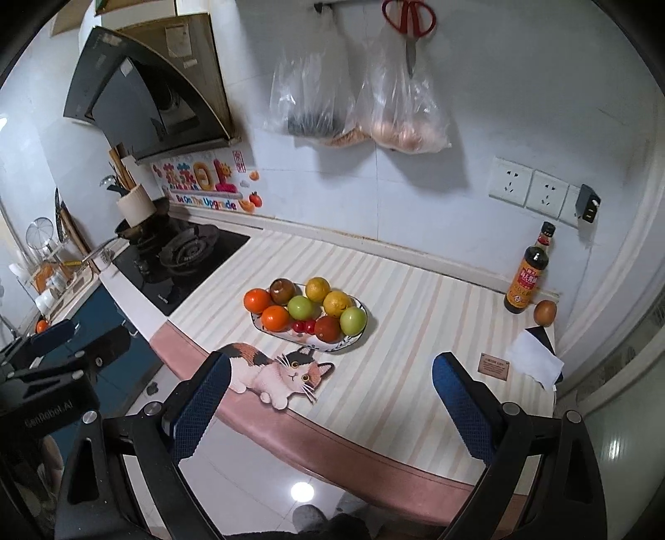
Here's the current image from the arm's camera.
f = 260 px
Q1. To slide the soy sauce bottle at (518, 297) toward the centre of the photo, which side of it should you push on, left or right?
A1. right

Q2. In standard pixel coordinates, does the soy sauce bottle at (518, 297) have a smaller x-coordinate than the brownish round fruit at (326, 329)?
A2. no

